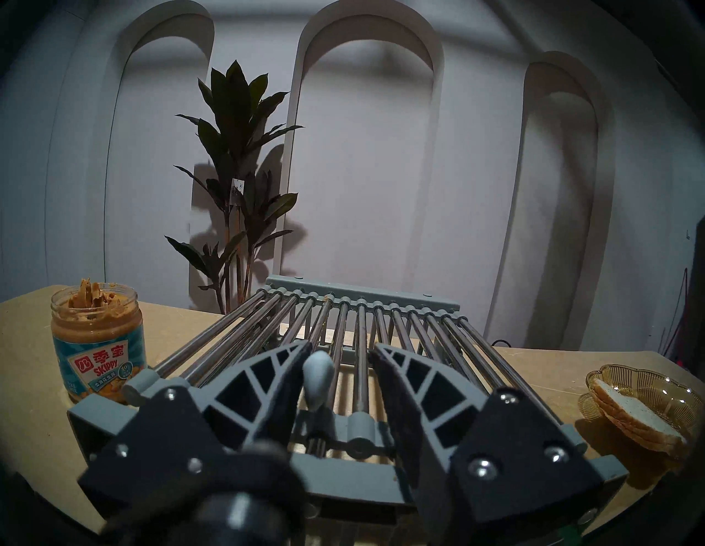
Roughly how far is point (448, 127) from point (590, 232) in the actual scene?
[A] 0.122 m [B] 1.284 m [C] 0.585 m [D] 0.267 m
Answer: B
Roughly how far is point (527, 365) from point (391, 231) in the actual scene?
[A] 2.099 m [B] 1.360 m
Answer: B
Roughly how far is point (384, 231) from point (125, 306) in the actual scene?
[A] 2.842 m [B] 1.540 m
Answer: B
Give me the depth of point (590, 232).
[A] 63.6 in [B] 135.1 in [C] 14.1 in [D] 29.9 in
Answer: A
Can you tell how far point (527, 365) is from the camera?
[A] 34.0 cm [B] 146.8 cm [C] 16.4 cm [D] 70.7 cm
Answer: A
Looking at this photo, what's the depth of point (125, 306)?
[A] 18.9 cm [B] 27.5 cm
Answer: A
